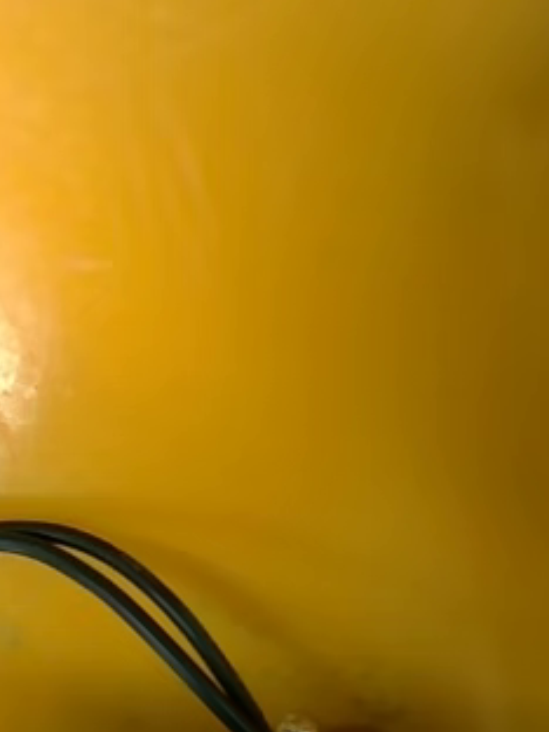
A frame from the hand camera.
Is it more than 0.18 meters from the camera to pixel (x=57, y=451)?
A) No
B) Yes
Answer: A
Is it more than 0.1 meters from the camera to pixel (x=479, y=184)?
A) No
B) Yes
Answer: A
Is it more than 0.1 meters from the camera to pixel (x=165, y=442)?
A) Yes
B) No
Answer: B
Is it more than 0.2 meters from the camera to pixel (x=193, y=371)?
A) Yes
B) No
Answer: B
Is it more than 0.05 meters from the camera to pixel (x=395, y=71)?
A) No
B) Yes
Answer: B
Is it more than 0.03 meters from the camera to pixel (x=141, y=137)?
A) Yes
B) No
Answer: A
